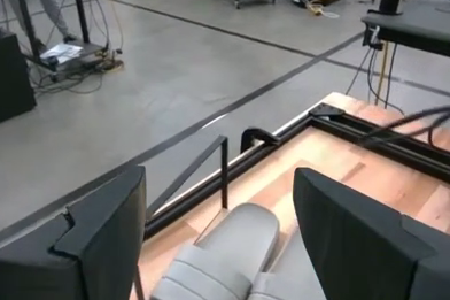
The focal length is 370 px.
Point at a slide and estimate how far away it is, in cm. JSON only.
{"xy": [202, 287], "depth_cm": 40.4}
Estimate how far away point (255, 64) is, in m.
3.261
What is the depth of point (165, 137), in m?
2.419
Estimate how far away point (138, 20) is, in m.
4.410
